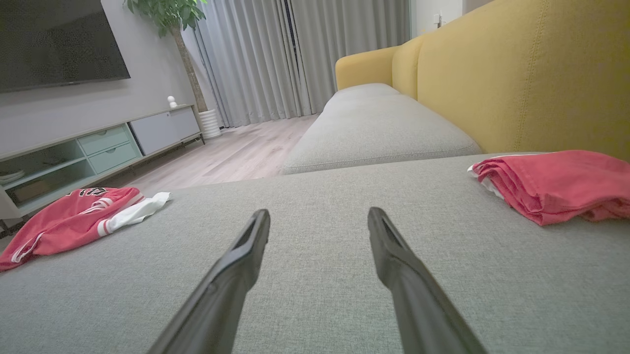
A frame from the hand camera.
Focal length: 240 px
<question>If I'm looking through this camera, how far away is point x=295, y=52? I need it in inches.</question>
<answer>Point x=295, y=52 sits about 134.8 in away.</answer>
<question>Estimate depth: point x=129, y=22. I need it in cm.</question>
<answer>It's roughly 249.0 cm from the lens.</answer>
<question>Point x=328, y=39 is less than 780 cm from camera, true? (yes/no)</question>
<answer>Yes.</answer>
